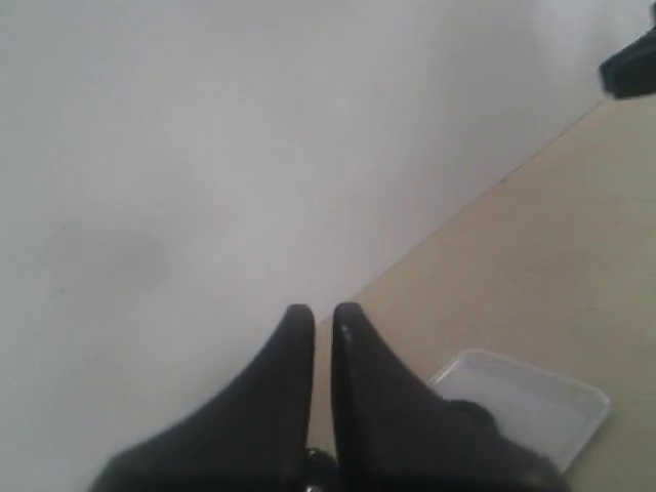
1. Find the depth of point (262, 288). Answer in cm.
Looks like 79 cm.
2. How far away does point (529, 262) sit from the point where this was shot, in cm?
80 cm.
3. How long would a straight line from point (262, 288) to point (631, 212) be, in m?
Best guess: 0.60 m.
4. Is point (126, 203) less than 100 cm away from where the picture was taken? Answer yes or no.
yes
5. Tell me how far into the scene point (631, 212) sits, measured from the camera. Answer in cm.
About 81 cm from the camera.
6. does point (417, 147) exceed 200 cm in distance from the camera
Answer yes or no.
no
